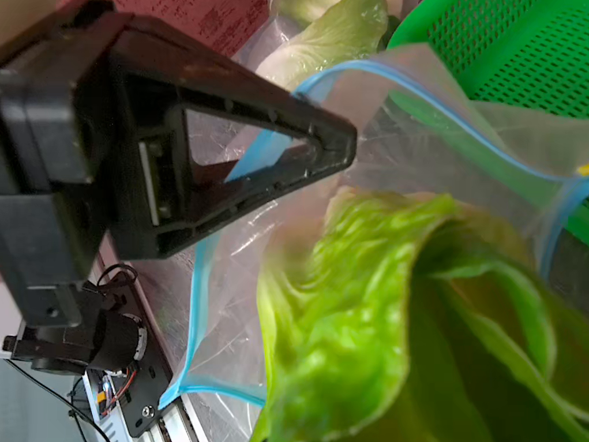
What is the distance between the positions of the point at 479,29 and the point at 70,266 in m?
0.425

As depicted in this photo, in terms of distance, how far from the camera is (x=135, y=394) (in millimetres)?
435

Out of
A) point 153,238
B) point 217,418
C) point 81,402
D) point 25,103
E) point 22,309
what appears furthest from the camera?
point 81,402

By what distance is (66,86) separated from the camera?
8.0 cm

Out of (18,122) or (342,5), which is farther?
(342,5)

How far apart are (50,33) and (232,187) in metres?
0.068

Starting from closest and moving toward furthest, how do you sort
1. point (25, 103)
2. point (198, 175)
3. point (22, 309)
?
point (25, 103)
point (22, 309)
point (198, 175)

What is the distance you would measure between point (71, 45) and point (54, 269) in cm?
5.4

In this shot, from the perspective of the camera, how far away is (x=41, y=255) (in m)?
0.095

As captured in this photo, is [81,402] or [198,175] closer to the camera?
[198,175]

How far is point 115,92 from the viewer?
0.102 metres

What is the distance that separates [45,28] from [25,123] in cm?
4.7

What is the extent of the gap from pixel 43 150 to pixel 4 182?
0.037 feet

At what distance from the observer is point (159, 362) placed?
1.446 ft

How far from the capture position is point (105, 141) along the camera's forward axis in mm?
97

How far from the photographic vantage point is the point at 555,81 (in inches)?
15.33

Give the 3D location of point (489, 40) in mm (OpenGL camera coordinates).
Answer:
(198, 171, -415)

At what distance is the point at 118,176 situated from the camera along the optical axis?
11.5 centimetres

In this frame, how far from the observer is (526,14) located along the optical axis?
414 mm

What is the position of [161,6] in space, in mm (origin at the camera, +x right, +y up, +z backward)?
(-195, 290, -574)

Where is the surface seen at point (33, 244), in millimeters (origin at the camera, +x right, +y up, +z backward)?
(-64, -6, -92)

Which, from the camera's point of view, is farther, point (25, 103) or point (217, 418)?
point (217, 418)

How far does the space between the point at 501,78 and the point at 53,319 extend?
0.441 meters
